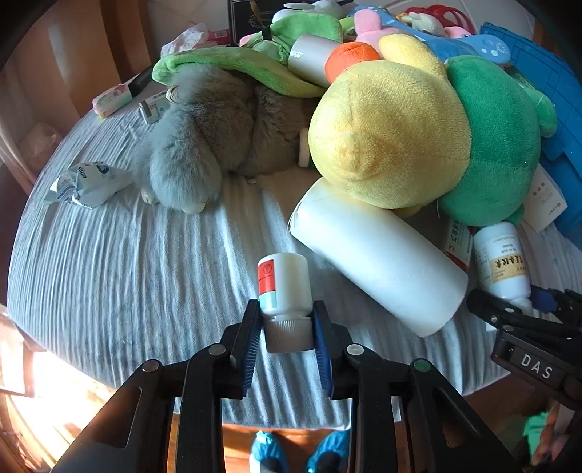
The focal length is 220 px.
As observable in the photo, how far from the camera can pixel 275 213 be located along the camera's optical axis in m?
0.156

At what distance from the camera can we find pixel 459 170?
0.262 ft

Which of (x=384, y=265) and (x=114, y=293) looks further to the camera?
(x=114, y=293)

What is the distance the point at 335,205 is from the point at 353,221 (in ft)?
0.039

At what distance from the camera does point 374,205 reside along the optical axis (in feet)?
0.354

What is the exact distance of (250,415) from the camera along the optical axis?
0.322 feet

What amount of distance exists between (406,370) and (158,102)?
354mm

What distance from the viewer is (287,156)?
16.4cm

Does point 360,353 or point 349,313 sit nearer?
point 360,353

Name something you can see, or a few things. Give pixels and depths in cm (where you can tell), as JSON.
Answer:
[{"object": "grey furry toy", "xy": [204, 146], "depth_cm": 12.1}, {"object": "cloth-covered table", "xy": [127, 273], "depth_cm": 13.5}, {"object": "small white pill bottle", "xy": [284, 287], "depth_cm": 10.6}, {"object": "white roll", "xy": [375, 255], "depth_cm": 10.4}, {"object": "crumpled packet", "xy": [87, 182]}]

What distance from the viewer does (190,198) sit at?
12.9cm

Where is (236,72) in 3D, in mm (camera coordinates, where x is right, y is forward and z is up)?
(-35, 119, 124)

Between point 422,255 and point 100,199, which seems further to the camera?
point 100,199

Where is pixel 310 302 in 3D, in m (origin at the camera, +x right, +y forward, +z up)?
(0.012, 0.109, -0.027)

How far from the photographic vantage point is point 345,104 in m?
0.067

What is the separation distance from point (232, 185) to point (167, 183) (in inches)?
2.23

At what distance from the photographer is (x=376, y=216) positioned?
10.6 centimetres

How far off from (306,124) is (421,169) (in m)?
0.110
